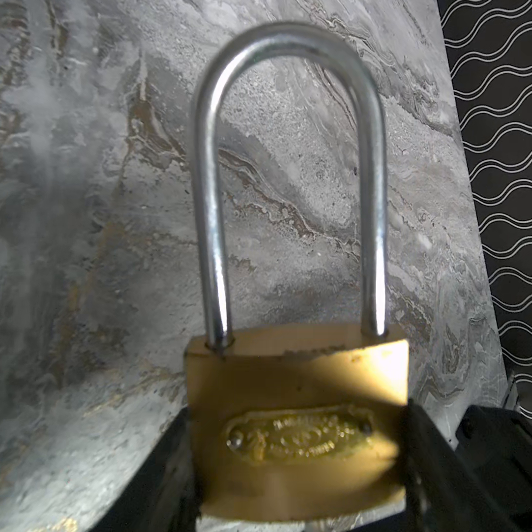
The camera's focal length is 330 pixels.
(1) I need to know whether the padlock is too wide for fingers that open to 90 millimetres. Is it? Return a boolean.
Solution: False
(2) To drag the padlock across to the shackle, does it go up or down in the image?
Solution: up
